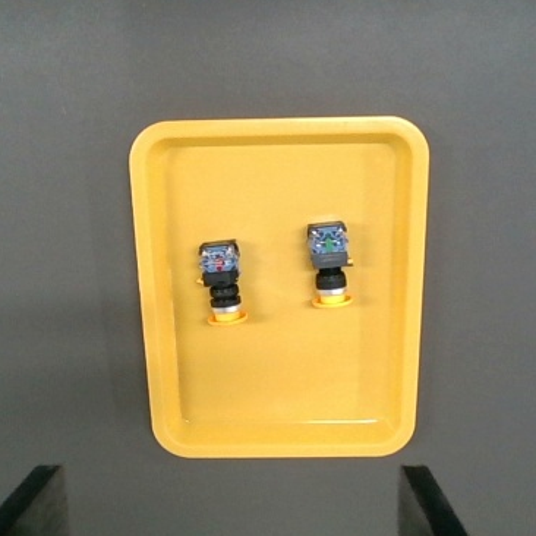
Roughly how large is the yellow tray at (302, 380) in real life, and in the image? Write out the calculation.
Real span ≈ 33.2 cm
Edges: (279, 119), (279, 456)
Apparent span = 456 - 119 = 337 px
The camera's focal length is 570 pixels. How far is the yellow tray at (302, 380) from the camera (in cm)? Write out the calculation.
Depth = focal length · real span / apparent span = 570 · 33.2 / 337 = 56.2 cm
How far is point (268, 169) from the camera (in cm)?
52.8
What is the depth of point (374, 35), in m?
0.49
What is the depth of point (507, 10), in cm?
48.6
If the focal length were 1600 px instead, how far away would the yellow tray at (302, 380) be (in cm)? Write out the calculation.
Depth = focal length · real span / apparent span = 1600 · 33.2 / 337 = 157.6 cm
